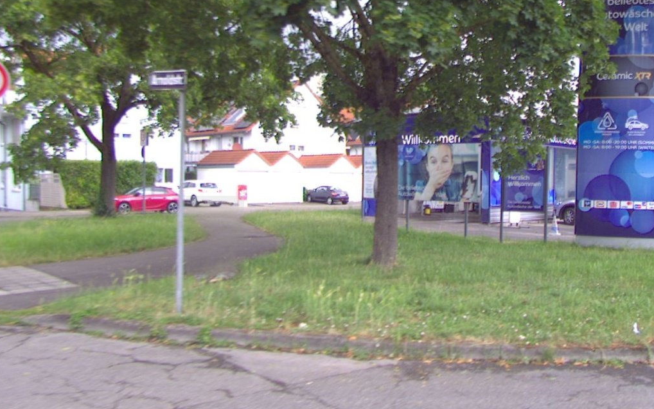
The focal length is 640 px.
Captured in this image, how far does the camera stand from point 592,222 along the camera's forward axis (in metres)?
14.9

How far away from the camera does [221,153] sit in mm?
49223

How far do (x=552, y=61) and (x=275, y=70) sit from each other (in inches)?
261

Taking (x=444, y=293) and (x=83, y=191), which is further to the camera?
(x=83, y=191)

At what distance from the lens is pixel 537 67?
7412mm

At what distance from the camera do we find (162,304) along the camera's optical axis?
7.61 meters

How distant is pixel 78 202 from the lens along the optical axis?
3489 centimetres

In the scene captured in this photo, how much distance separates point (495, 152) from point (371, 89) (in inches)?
130

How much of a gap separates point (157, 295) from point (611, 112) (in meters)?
11.5

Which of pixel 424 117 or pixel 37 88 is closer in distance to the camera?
pixel 424 117

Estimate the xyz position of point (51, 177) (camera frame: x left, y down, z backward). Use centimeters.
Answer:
(1489, -144, -3673)

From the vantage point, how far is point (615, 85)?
1454cm

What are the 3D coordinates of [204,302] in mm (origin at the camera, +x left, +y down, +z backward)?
(1358, 1068, -7399)

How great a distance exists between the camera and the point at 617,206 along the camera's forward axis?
48.0ft

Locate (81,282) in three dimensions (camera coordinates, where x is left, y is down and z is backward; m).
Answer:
(3.43, 1.06, -9.43)

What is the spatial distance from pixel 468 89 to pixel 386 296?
18.8ft

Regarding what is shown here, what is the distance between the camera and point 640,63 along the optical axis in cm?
1431

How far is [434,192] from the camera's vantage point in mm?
17262

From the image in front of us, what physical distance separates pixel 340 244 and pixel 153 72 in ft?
19.9

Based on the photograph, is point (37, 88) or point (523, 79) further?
point (37, 88)

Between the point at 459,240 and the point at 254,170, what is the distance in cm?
3280

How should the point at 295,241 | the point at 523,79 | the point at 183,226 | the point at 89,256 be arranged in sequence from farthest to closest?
1. the point at 295,241
2. the point at 89,256
3. the point at 523,79
4. the point at 183,226

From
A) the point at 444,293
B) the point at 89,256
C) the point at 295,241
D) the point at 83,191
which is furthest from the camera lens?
the point at 83,191
